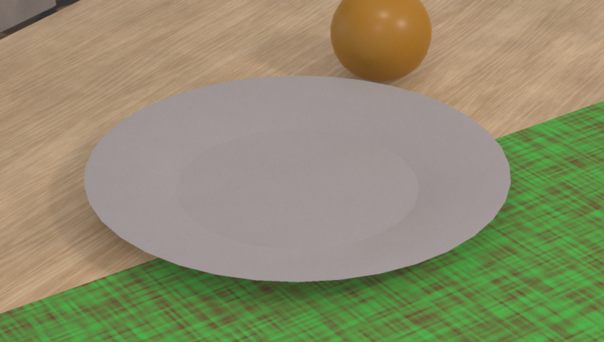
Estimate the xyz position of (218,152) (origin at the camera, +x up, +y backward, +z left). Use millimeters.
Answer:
(11, -924, 51)

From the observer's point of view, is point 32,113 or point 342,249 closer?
point 342,249

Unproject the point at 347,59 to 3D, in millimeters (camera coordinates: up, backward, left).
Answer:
(74, -1001, -30)

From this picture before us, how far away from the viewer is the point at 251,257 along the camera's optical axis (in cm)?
80.5

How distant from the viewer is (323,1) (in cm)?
114.7

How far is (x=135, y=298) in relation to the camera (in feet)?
2.597

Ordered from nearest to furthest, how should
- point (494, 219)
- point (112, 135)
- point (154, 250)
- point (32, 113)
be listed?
point (154, 250) < point (494, 219) < point (112, 135) < point (32, 113)

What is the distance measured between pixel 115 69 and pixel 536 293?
37.7 centimetres

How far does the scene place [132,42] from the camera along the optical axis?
1.081m

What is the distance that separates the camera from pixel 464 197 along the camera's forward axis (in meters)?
0.858

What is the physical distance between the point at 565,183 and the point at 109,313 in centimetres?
28.9

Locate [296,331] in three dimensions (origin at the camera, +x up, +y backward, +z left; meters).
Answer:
(-0.081, -0.764, 0.003)

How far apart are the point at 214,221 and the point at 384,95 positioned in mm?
174

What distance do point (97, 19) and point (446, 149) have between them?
330 mm

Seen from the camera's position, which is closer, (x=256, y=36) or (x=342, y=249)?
(x=342, y=249)

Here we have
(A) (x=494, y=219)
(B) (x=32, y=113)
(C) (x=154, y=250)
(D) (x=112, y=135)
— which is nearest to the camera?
(C) (x=154, y=250)

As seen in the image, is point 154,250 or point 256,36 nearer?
point 154,250

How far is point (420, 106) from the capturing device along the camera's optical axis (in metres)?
0.954

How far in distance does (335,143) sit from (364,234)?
0.109m

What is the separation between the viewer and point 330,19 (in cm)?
111.6

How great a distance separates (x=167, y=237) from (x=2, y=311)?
9.7cm

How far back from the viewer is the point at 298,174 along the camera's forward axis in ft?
2.953

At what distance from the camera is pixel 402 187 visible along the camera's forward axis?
885 millimetres
